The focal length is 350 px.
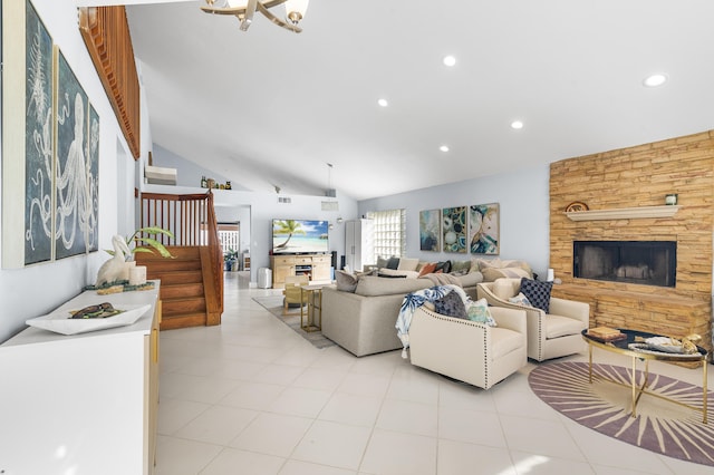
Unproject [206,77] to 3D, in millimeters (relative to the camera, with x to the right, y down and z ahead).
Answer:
(-2434, -2597, 5660)

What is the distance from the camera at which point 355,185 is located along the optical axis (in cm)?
981

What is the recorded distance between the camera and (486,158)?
248 inches

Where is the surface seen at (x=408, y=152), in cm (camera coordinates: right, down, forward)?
(101, -166, 680)

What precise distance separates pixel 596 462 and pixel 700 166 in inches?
161

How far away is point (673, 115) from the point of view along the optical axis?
161 inches

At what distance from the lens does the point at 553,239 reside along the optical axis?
19.1 ft

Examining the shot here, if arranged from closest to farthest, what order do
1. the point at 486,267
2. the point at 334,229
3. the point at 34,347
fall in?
the point at 34,347, the point at 486,267, the point at 334,229

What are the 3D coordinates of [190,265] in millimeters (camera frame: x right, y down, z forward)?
(-2758, 470, 5770)

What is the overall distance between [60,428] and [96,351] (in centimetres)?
23

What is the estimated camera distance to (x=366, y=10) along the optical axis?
3.61 metres

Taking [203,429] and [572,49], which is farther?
[572,49]

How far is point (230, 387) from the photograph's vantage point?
3139 millimetres

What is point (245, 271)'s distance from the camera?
44.3 feet

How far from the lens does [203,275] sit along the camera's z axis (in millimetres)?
5484

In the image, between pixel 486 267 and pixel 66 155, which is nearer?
pixel 66 155

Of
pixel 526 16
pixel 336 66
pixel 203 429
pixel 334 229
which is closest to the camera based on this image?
pixel 203 429

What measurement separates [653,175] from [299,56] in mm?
4964

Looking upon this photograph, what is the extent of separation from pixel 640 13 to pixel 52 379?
453cm

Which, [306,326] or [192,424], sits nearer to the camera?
[192,424]

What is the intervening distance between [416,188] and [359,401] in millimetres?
6675

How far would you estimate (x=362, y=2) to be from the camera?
3.52 m

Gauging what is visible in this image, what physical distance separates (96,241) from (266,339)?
263 centimetres
